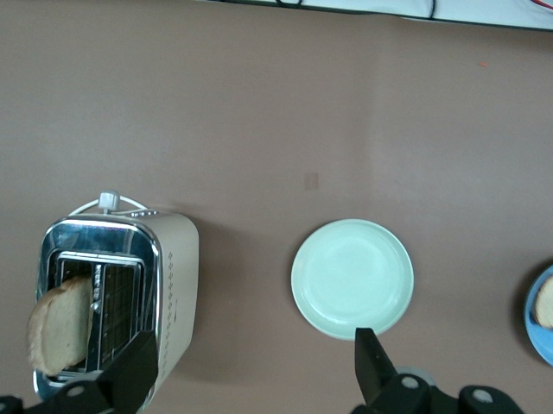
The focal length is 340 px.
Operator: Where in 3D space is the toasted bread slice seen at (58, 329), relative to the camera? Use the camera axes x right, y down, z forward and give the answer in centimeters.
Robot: (-25.2, 13.6, 37.8)
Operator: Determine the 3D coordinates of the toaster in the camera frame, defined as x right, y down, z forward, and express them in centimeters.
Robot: (-16.8, 5.1, 39.4)
